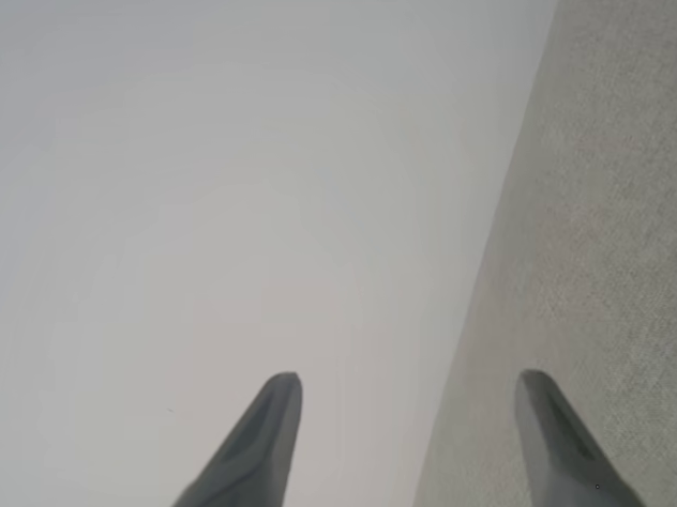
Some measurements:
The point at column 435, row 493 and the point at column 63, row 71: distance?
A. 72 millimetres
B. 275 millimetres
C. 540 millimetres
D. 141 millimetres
C.
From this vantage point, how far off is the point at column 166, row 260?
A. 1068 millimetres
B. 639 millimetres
B.
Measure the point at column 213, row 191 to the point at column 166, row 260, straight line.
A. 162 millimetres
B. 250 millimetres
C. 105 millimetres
C.
